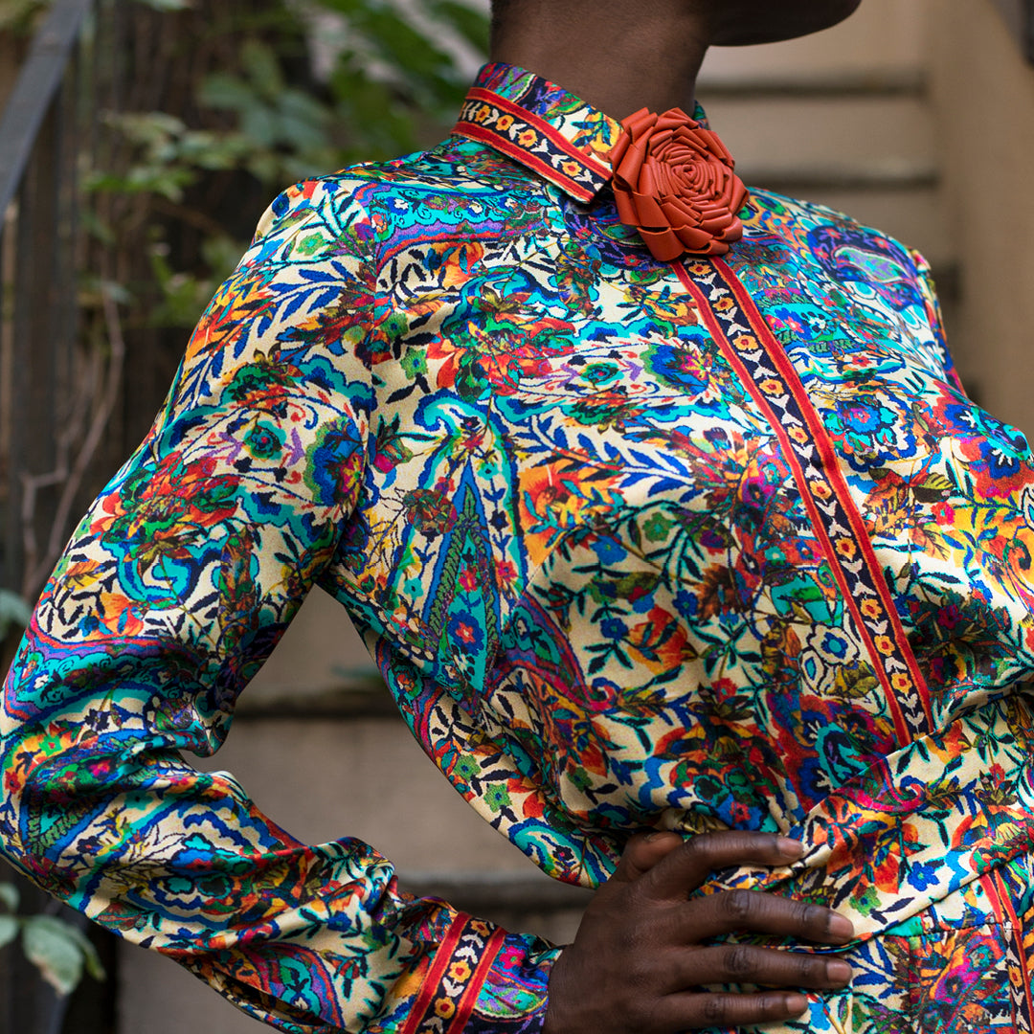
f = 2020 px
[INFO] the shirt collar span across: 0.054 metres
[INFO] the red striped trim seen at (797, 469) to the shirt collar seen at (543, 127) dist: 0.283 metres
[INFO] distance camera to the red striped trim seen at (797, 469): 1.133 metres
